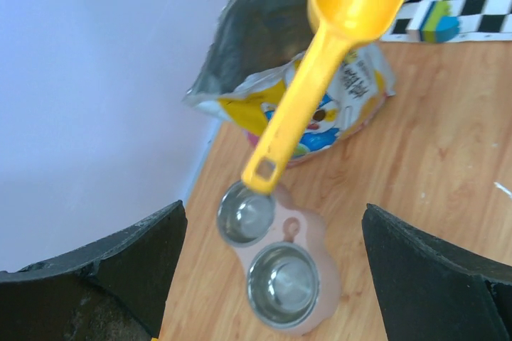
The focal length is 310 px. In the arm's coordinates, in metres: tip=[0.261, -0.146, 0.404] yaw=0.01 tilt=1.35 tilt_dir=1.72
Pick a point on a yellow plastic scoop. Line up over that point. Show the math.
Yellow plastic scoop: pixel (349, 21)
Spot straight below the gripper: (412, 276)
Gap right in the picture ≈ 0.042 m (measured in the arm's xy plane; from this camera angle, the point appears left of the landing spot)
Gap up in the picture ≈ 0.128 m
Picture right, in the arm's axes = (cos(yaw), sin(yaw)) = (cos(0.01), sin(0.01)) = (1.000, 0.010)
Picture up, in the arm's axes = (-sin(yaw), cos(yaw)) = (-0.010, 1.000)
Move = gap right × picture right + gap up × picture up = 0.042 × (1.000, 0.010) + 0.128 × (-0.010, 1.000) = (0.041, 0.128) m
New position = tip + move = (0.261, -0.146) + (0.041, 0.128) = (0.302, -0.018) m
Distance to move = √(0.041² + 0.128²) = 0.134 m
Already lined up (within 0.02 m)? 0.134 ≥ 0.02, so no
